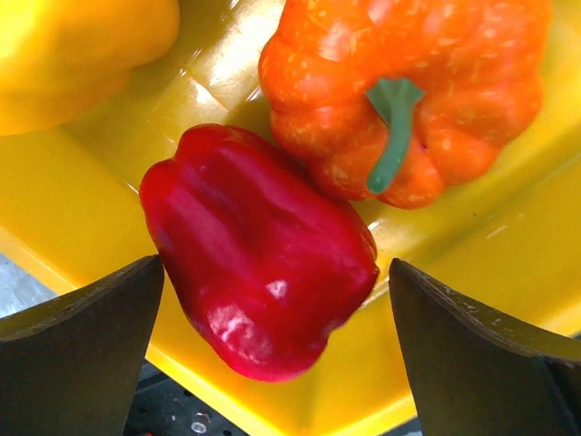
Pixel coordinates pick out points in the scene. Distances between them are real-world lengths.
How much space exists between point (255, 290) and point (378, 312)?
0.301 ft

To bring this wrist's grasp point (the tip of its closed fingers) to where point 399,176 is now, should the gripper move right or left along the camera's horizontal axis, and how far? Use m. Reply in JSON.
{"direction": "right", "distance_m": 0.038}

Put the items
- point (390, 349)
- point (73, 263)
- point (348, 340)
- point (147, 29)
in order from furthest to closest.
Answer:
point (348, 340), point (390, 349), point (73, 263), point (147, 29)

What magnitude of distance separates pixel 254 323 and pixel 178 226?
0.039m

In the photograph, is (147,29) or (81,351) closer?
(81,351)

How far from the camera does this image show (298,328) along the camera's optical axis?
0.115m

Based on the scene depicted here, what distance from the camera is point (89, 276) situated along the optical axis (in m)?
0.143

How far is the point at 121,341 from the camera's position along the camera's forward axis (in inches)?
4.41

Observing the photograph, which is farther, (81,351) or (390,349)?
(390,349)

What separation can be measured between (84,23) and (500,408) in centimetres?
11.9

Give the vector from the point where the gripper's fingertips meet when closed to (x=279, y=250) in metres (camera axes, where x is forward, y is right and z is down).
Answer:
(-0.034, 0.002, -0.009)

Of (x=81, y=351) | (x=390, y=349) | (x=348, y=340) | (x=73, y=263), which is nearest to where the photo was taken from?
(x=81, y=351)

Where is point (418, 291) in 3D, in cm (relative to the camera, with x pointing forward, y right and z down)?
(11.4, 3.7, 2.1)

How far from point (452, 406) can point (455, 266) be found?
85 mm

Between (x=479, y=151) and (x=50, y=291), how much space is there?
0.236 metres

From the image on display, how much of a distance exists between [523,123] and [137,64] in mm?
117

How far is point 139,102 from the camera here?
0.547 ft

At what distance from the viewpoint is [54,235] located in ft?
0.470

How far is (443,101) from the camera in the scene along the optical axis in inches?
4.16

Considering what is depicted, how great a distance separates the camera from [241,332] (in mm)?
115

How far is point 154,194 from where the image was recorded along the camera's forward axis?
5.14 inches

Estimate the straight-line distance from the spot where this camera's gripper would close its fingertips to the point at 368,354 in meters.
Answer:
0.061

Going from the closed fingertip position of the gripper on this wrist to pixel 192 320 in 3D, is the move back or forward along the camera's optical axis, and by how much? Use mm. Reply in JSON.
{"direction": "back", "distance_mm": 24}

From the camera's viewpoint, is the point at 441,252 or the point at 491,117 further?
the point at 441,252

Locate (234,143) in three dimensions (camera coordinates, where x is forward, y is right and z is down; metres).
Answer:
(0.126, -0.018, -0.024)

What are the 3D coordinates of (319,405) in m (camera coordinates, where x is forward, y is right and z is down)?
(0.168, 0.012, 0.081)

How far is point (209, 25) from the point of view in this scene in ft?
0.492
